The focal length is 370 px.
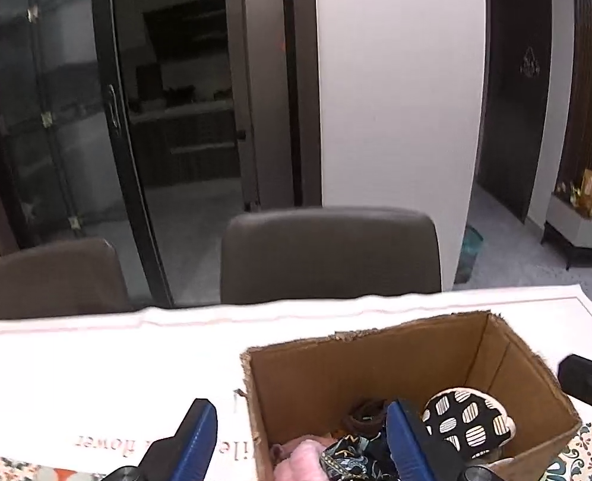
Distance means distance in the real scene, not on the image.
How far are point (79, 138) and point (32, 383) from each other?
1202 mm

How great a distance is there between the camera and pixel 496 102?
2.830m

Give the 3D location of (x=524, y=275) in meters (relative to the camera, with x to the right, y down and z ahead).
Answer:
(1.363, 0.151, 1.874)

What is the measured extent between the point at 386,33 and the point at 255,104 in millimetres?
588

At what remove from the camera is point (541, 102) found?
84.83 inches

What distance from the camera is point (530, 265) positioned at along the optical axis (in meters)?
1.985

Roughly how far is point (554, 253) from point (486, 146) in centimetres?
138.6

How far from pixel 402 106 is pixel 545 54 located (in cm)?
191.1

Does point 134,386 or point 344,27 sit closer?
point 134,386

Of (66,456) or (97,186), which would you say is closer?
(66,456)

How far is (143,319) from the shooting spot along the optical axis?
549mm

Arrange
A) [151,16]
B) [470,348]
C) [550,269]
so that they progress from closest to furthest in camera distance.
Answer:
1. [470,348]
2. [550,269]
3. [151,16]

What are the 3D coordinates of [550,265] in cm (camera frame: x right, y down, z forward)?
(165.8, 8.3, 196.9)

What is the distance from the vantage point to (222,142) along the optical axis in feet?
10.313

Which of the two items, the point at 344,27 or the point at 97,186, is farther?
the point at 97,186

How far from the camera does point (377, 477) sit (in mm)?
235

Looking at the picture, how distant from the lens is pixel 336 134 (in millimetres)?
1234

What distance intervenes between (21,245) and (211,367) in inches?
64.85

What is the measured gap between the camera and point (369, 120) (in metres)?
1.209

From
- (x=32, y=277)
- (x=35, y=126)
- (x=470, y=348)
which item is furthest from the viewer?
(x=35, y=126)

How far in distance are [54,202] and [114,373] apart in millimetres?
1358

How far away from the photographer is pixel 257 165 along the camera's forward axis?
5.051ft

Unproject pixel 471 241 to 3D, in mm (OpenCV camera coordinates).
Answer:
(890, -22, 1721)
